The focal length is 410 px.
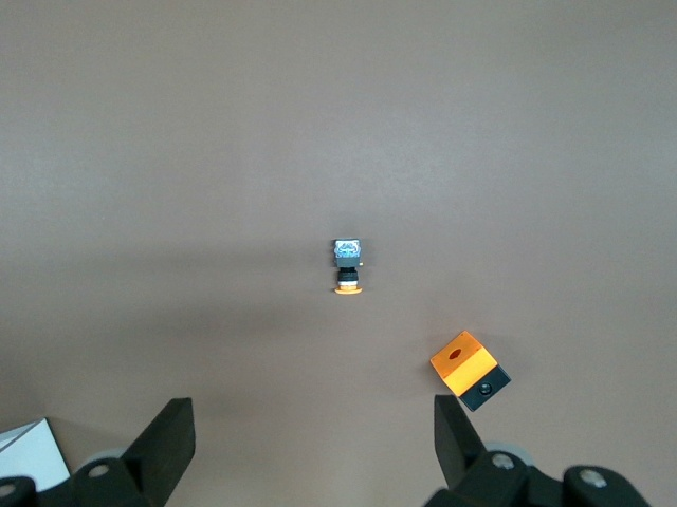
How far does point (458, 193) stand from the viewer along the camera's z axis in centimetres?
58.6

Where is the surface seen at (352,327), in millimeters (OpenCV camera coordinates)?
(17, 108, 610)

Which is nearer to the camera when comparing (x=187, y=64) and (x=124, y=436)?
(x=187, y=64)

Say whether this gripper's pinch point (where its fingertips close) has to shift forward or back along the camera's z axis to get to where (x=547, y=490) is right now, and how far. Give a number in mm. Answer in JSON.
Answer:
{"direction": "back", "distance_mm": 64}

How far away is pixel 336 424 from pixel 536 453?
0.324 metres

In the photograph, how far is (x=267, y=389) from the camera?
618 mm

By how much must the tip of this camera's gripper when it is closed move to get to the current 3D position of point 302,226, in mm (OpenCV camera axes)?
(-45, -101, 421)

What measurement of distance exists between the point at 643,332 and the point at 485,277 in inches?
10.52

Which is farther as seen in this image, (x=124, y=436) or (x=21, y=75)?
(x=124, y=436)

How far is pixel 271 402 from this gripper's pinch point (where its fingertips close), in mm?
496

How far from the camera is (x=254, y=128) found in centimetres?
56.4

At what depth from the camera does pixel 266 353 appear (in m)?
0.610

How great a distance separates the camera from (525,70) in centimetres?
56.4

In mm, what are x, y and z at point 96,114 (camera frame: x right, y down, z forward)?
(-335, -193, 556)

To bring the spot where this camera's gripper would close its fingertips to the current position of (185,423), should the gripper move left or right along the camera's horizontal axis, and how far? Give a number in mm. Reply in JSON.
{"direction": "left", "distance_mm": 47}

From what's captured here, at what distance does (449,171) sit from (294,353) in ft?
1.142

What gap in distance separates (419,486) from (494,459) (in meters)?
0.637

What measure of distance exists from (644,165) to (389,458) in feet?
1.914

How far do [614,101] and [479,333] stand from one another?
38.2cm

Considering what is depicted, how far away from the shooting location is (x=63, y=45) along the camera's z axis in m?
0.542

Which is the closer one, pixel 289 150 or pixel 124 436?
pixel 289 150

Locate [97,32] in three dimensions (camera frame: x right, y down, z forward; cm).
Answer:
(-32.5, -29.8, 54.1)

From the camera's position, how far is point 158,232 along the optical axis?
580mm

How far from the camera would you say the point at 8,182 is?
1.849ft

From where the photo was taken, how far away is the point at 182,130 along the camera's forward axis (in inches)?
22.12
